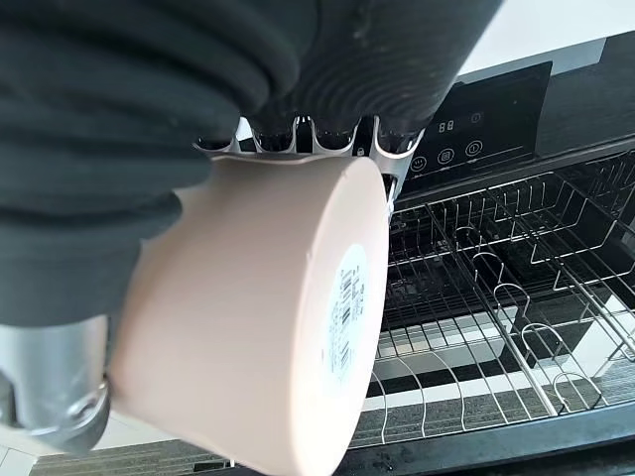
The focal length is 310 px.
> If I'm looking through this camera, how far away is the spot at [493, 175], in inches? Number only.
13.3
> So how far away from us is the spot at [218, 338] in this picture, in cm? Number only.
6.9
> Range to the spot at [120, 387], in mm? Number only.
73
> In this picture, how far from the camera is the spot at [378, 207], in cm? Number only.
10.3
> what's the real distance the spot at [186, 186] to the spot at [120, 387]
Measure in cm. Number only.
4.9
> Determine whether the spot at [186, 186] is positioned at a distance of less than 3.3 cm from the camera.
no
